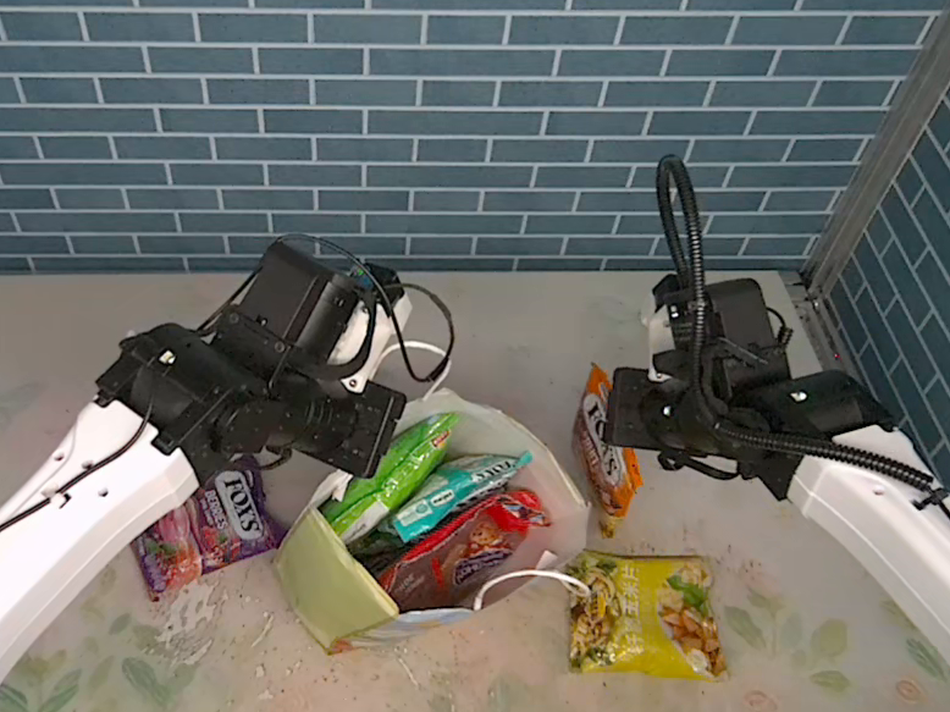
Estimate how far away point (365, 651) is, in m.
0.91
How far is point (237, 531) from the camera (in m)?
0.95
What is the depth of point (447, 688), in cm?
88.4
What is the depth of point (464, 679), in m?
0.89
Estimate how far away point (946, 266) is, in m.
1.02
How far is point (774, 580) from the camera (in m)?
0.93
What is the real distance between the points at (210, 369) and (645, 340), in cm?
82.8
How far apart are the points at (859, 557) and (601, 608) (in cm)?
38.7
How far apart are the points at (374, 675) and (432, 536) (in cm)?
21.2
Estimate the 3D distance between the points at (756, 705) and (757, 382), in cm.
42.4
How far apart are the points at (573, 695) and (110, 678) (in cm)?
45.5
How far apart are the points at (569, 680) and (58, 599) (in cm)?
59.2
